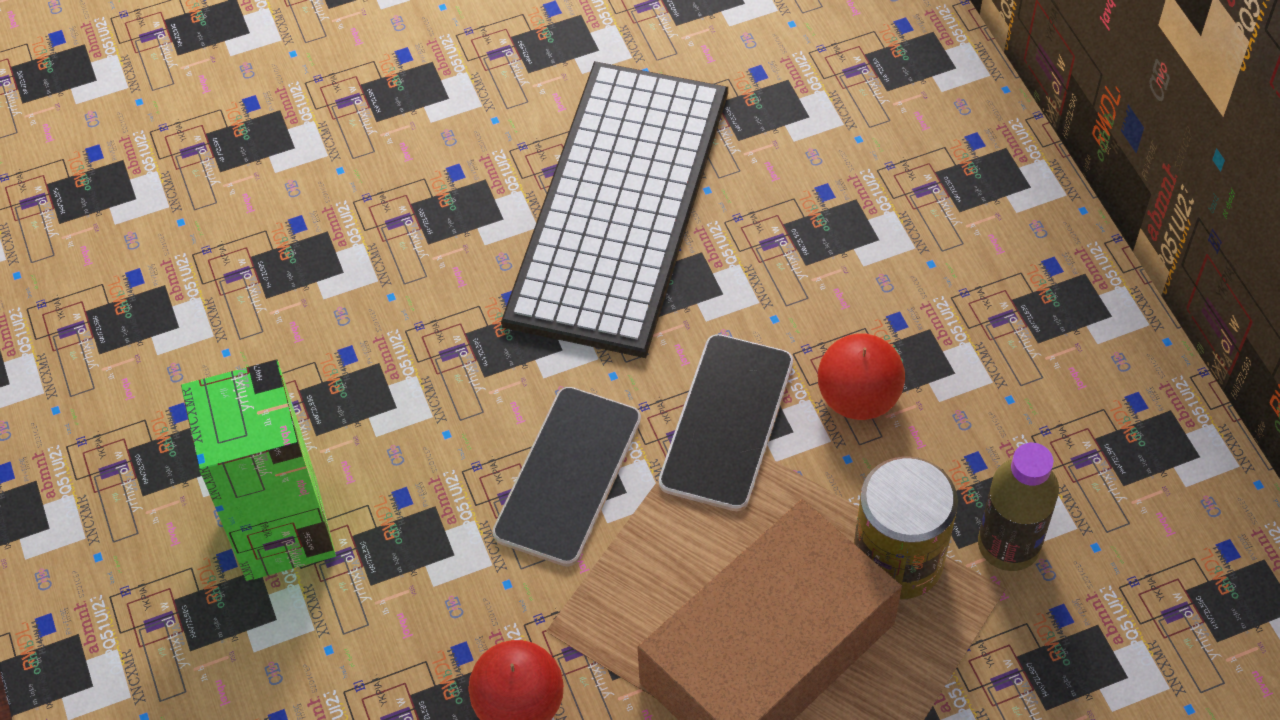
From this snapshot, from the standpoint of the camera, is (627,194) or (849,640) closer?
(849,640)

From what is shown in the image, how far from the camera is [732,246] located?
6.007ft

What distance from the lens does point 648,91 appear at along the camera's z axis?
6.259 feet

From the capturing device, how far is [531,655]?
1559 millimetres

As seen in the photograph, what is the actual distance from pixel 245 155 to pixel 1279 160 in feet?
3.017

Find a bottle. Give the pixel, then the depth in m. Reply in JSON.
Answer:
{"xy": [1019, 509], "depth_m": 1.573}

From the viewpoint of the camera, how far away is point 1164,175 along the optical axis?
171.0 centimetres

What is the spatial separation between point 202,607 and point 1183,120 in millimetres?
880

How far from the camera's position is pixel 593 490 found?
1.694 m

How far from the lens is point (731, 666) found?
153.9 centimetres

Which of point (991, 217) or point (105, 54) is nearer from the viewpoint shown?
point (991, 217)

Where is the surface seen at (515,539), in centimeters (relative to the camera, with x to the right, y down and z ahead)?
(-10.1, 14.6, 167.2)

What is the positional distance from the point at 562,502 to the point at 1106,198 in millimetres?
565

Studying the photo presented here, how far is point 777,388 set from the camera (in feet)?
5.711

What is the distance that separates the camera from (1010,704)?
1.596m

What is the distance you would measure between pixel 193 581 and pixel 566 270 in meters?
0.416

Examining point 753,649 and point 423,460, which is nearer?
point 753,649

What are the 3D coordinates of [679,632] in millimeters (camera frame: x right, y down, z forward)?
(30, 206, 1555)
